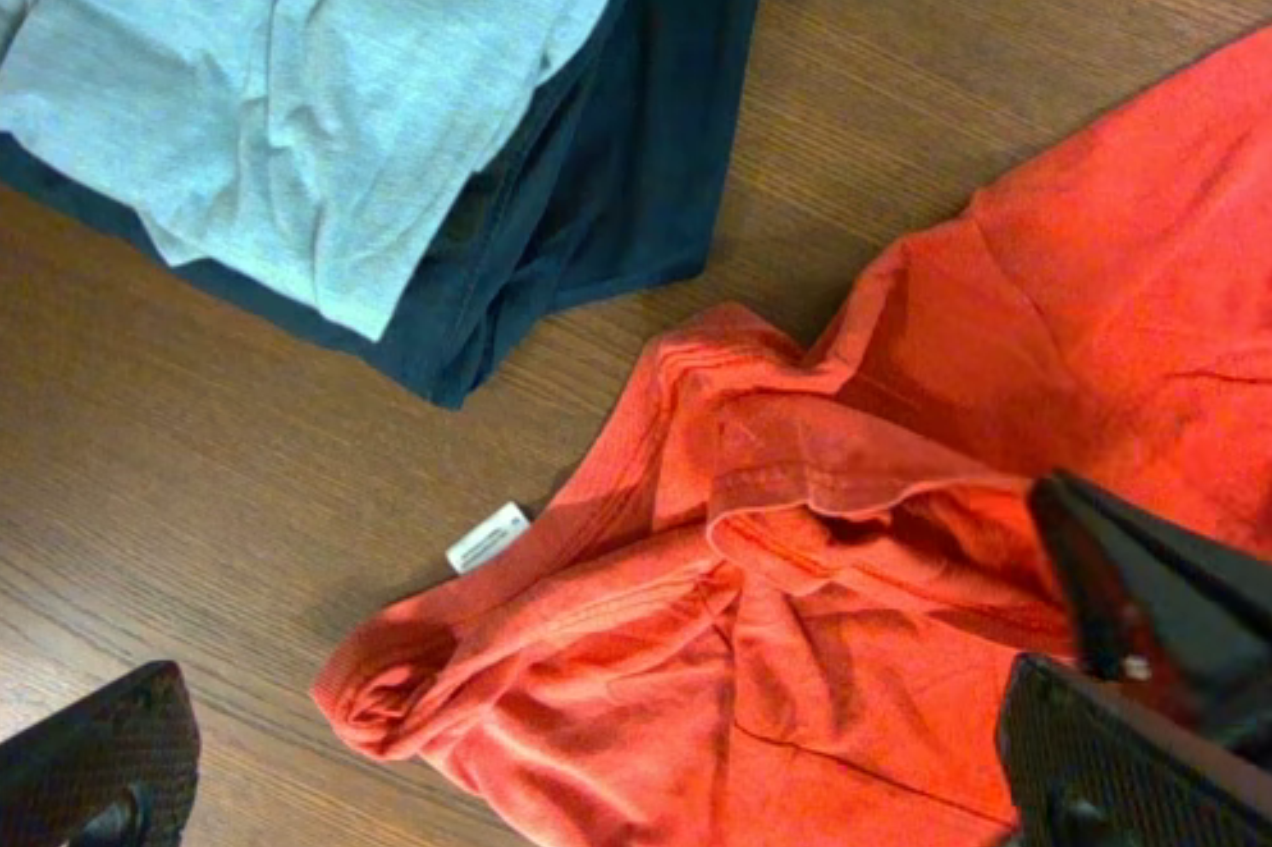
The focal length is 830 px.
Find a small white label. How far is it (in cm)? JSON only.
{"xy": [487, 541], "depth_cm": 31.4}
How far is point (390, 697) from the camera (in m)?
0.296
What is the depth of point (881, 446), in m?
0.270
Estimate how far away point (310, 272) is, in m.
0.243
